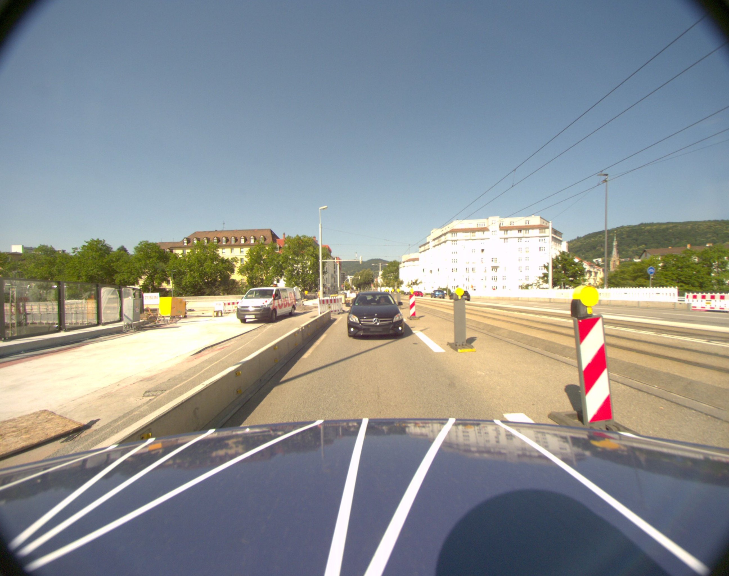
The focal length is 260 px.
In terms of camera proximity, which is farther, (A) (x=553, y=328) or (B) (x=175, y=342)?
(B) (x=175, y=342)

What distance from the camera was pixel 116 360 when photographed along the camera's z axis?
6868mm

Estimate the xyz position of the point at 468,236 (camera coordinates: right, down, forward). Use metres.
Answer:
(31.69, -16.86, 79.11)

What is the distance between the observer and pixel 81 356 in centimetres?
723

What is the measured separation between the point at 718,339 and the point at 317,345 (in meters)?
10.7

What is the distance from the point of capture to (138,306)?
37.6 feet

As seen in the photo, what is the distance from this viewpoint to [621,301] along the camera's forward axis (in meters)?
19.8

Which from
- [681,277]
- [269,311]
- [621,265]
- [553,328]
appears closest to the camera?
[553,328]

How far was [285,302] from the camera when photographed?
1589 cm

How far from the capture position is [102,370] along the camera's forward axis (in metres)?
5.98

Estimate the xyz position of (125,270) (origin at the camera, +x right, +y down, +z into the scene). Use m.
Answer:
(-62.46, -5.25, 66.38)

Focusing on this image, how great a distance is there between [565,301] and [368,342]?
26.6 meters

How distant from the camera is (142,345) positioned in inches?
344

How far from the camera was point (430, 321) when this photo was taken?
479 inches

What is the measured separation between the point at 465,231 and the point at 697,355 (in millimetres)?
80094

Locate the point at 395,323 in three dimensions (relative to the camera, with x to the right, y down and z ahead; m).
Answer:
(0.91, 1.01, 7.85)

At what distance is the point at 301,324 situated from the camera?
501 inches

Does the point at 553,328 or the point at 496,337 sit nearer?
the point at 496,337

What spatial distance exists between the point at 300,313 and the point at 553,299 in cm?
2607

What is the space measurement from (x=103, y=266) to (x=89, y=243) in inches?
332

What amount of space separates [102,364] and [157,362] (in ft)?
4.01

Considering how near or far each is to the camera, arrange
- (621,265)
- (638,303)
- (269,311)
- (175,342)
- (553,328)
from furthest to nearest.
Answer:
1. (621,265)
2. (638,303)
3. (269,311)
4. (175,342)
5. (553,328)

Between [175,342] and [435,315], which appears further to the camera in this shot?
[435,315]
